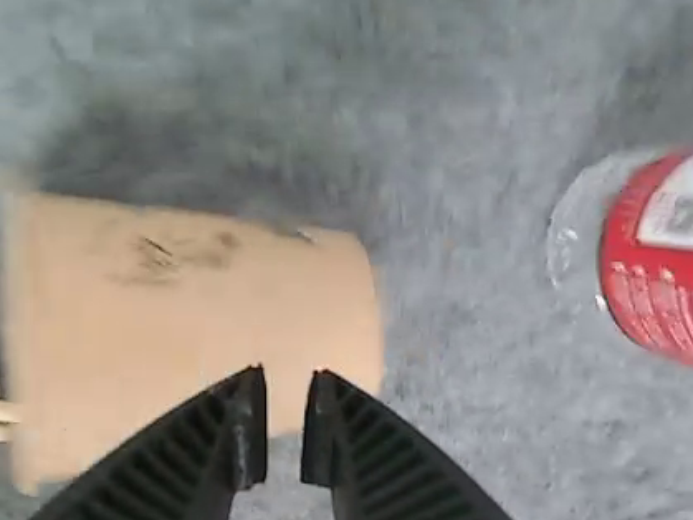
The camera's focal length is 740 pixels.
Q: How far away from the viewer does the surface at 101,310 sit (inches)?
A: 6.8
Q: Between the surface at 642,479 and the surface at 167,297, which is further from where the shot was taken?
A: surface at 642,479
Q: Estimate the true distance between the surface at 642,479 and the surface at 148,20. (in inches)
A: 9.0
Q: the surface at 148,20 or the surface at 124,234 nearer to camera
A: surface at 124,234
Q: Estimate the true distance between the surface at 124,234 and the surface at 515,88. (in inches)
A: 5.3
